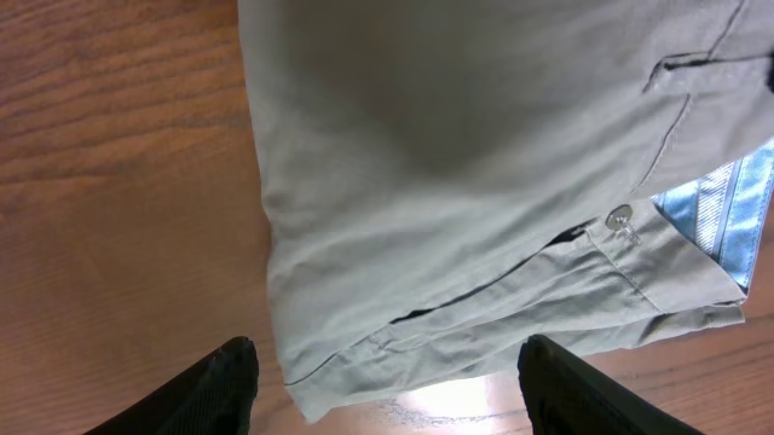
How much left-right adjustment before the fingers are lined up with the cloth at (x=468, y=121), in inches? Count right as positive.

1.7

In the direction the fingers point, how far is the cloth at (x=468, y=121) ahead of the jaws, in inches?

5.5

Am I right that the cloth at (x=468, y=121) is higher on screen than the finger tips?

yes

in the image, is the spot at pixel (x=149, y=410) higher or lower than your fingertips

lower

